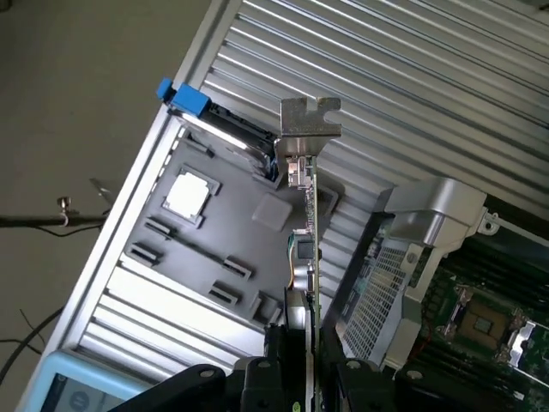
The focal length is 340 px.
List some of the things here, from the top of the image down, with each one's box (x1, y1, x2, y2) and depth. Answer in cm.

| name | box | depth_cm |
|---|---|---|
| black and blue device | [157, 78, 279, 181] | 28.5 |
| green motherboard | [409, 240, 549, 412] | 41.3 |
| black and blue device | [23, 350, 151, 412] | 39.3 |

